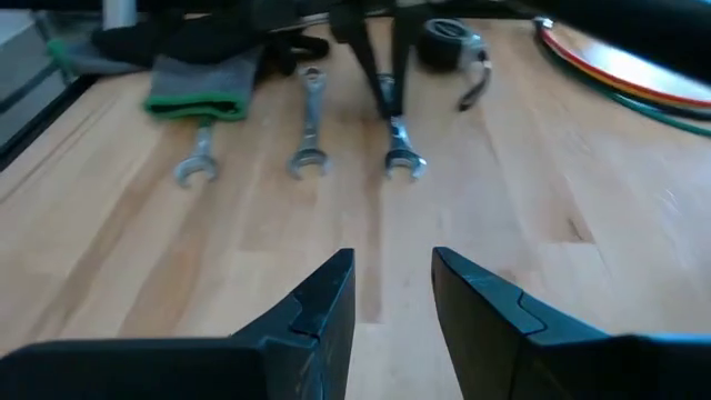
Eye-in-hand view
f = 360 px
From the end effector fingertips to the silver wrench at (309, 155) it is 17.3 cm.
